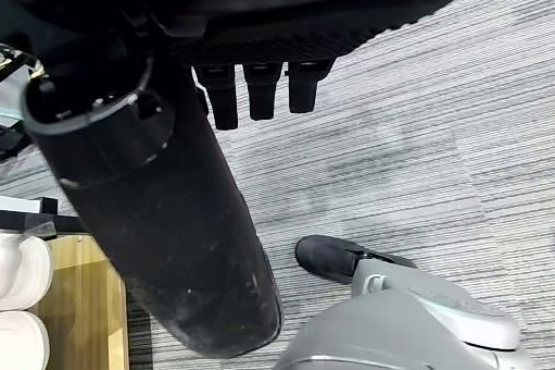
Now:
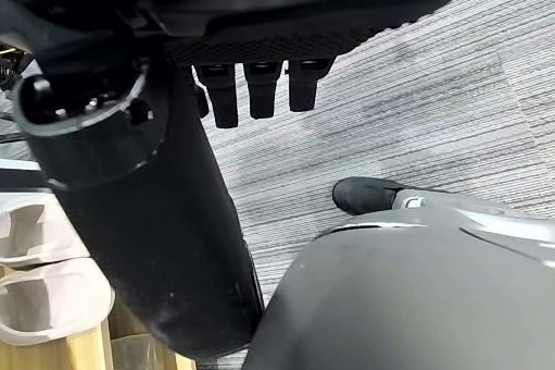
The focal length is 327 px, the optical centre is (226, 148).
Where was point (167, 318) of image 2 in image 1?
on the gripper
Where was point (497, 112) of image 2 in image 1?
[451, 185]
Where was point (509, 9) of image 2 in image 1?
[463, 91]
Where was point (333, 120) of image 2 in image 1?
[300, 176]
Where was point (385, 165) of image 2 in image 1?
[346, 226]
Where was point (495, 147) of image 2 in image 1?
[449, 218]
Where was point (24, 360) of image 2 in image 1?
out of view
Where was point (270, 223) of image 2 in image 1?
hidden
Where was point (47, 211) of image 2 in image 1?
out of view
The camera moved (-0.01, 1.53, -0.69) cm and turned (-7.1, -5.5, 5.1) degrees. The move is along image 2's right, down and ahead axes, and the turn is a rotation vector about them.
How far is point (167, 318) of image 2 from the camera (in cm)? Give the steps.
In image 1: it moves with the camera, so can't triangulate
Depth by eye ≈ 10.0 cm
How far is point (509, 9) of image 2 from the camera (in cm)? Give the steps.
In image 1: (463, 91)
Lens distortion: small
With the camera's turn undone = (463, 91) rotated by (7.1, 5.5, -5.1) degrees = (516, 16)
Parallax in x = 516 - 509 = 7 px, too small to triangulate
Depth by eye ≈ 52.7 cm
